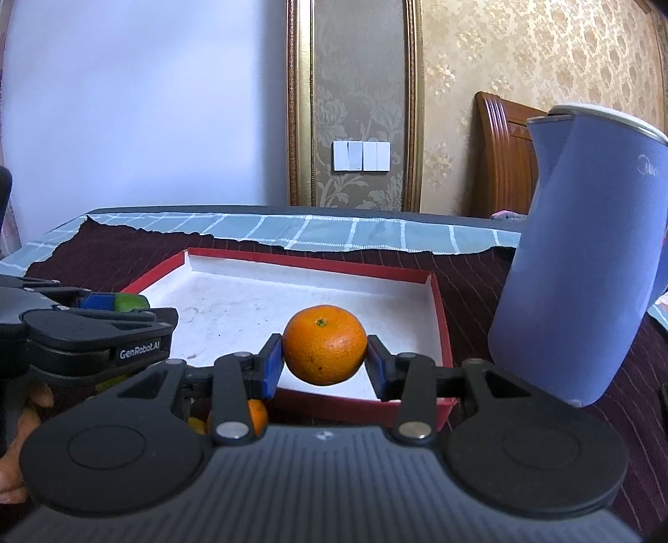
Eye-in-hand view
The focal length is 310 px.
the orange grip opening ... 35 millimetres
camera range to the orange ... 119 millimetres
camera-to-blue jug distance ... 157 millimetres
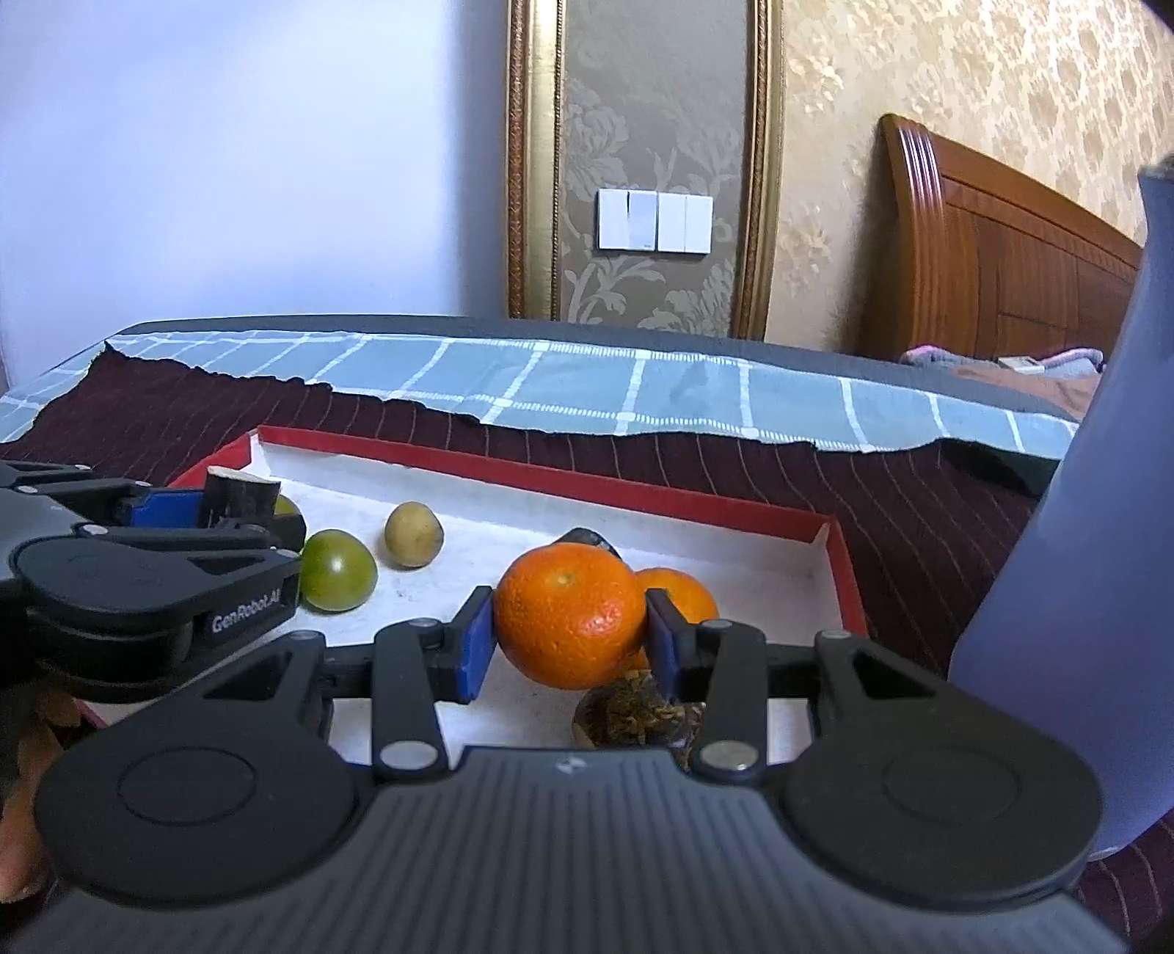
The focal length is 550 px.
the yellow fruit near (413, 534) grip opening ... 28 millimetres
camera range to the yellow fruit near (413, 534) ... 228 millimetres
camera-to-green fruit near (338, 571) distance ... 204 millimetres
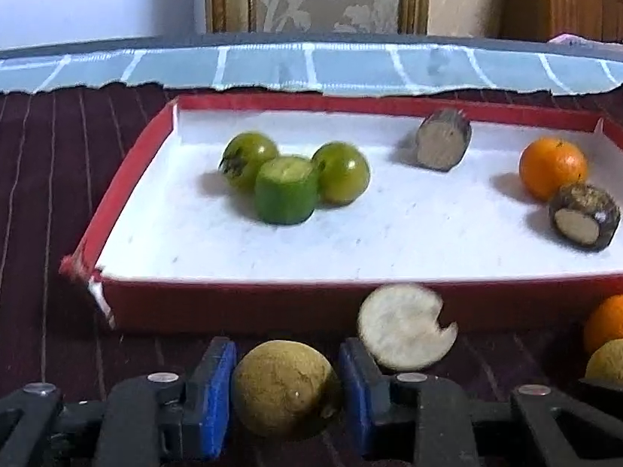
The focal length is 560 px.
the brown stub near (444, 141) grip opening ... 34 millimetres
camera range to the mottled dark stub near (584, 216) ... 267 millimetres
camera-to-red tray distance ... 213 millimetres
